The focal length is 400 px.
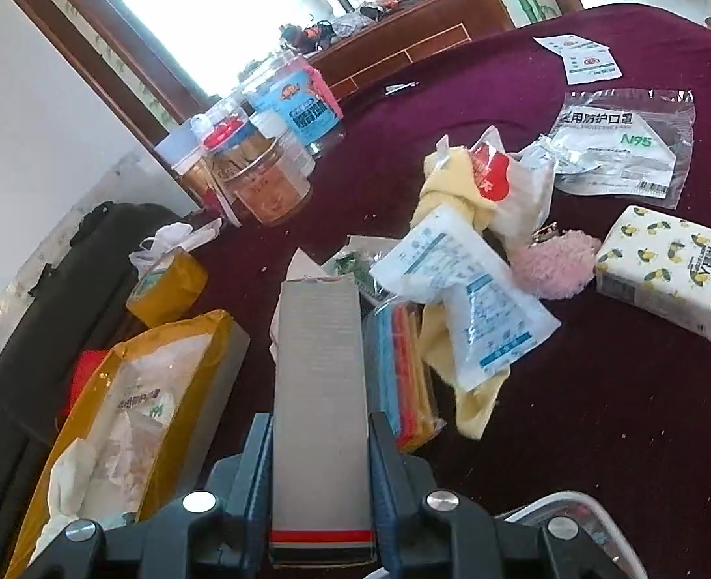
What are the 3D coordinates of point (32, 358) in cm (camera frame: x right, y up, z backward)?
(-104.3, -20.7, -97.8)

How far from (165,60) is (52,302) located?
3.529 ft

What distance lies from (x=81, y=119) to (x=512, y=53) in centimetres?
166.9

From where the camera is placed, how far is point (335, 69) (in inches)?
44.90

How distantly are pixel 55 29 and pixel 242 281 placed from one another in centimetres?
177.6

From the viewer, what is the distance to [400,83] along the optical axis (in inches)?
24.63

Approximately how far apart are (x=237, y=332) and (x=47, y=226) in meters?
1.48

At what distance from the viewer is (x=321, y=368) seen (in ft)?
0.39

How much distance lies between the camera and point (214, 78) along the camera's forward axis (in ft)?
4.80

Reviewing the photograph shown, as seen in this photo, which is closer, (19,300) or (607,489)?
(607,489)

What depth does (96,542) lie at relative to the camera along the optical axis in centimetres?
5.4

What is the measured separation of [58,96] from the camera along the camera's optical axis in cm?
121.7

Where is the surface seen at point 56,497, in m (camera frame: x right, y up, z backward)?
(-0.257, -0.177, -0.240)

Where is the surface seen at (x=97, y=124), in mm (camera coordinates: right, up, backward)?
(-1100, 750, -1379)

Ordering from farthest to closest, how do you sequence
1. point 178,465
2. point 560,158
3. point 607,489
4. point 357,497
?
point 560,158, point 178,465, point 607,489, point 357,497

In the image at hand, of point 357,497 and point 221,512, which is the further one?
point 357,497

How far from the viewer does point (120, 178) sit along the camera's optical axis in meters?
1.54

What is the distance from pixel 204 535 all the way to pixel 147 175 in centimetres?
194.3

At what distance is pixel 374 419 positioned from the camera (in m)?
0.11

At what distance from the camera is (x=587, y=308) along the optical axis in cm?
18.2

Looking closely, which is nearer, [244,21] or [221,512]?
[221,512]

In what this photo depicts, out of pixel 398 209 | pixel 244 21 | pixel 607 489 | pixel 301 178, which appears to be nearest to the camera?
pixel 607 489

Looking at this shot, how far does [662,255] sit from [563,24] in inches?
22.35
